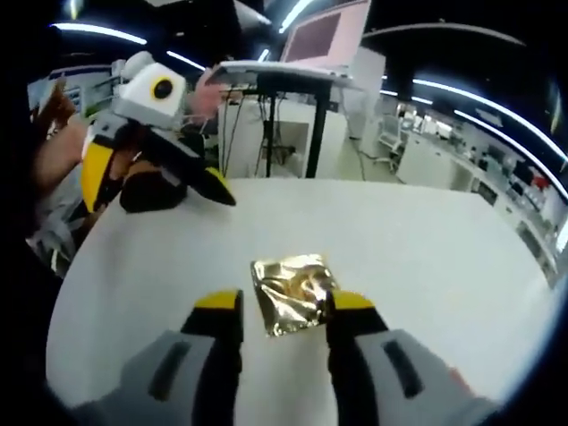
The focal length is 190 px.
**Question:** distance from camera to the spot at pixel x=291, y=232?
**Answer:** 18.9 centimeters.

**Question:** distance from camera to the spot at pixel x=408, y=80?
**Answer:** 314.5 centimeters.

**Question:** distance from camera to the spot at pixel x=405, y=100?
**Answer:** 348.9 centimeters.

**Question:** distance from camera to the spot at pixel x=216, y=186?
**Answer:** 18.5 centimeters.

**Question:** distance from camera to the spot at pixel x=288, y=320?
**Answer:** 11.2 centimeters.

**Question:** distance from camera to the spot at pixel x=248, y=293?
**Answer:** 12.7 centimeters.

